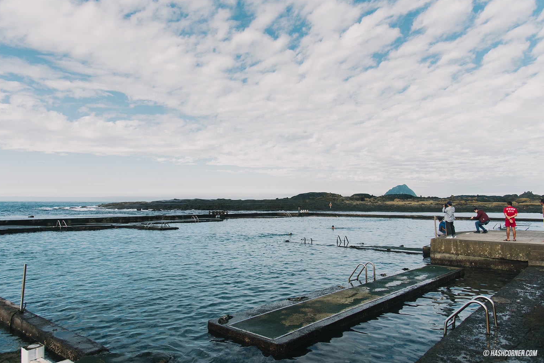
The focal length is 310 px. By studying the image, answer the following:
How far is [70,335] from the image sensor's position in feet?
23.6

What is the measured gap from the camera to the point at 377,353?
23.7 ft

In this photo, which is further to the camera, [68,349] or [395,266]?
[395,266]

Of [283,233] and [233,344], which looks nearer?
[233,344]

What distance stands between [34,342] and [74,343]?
1602 millimetres

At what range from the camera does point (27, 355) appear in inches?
168

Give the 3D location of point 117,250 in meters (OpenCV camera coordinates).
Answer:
(-11.71, 5.24, 23.76)

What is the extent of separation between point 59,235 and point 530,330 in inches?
1511

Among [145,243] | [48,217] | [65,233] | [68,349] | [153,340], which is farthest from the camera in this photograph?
[48,217]

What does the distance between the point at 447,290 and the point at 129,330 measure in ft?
37.5

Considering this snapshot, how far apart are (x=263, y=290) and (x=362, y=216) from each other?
59.2 metres

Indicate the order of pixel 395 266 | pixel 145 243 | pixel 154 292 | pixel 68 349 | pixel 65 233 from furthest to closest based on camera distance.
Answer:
1. pixel 65 233
2. pixel 145 243
3. pixel 395 266
4. pixel 154 292
5. pixel 68 349

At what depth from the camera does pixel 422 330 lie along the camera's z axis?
27.9 ft

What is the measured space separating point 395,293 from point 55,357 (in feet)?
31.7

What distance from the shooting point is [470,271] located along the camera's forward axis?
15199 mm

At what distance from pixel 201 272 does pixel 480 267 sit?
13.9 meters

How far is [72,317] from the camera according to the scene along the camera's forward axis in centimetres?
948

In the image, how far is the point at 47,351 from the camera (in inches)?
277

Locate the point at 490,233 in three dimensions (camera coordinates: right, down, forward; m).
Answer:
(13.74, 3.32, 19.81)

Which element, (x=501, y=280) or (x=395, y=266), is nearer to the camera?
(x=501, y=280)

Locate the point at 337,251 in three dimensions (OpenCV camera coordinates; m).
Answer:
(4.82, 5.23, 23.25)

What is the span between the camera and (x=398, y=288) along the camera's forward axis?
11238 millimetres

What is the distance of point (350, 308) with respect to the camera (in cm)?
895
